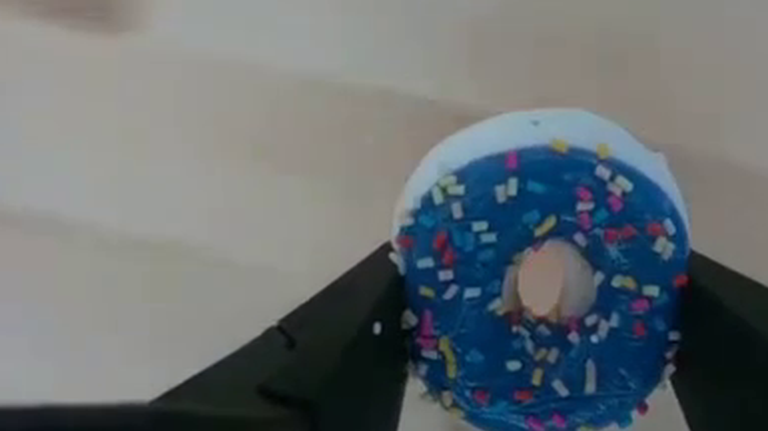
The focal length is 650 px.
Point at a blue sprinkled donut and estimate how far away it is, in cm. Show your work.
Position in the image: (545, 380)
Edges: (407, 296), (688, 254)
Size in the image = sqrt((688 - 407)^2 + (296 - 254)^2) = 284 px
Physical size: about 3.9 cm
Distance = focal length * physical size / size in the image = 650 * 3.9 / 284 = 8.9 cm
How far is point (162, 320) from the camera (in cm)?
14.4
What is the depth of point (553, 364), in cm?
8.9
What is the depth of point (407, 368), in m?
0.10
